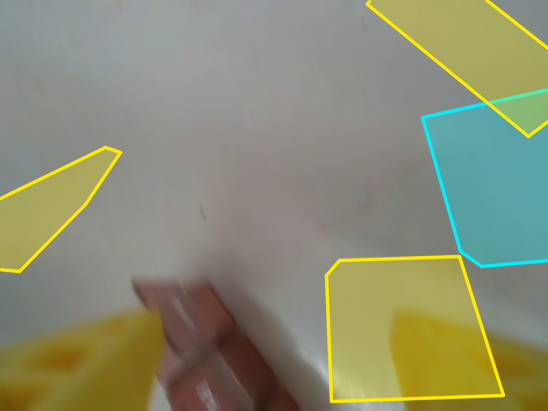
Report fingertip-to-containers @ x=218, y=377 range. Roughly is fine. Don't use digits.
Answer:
Five centimetres.
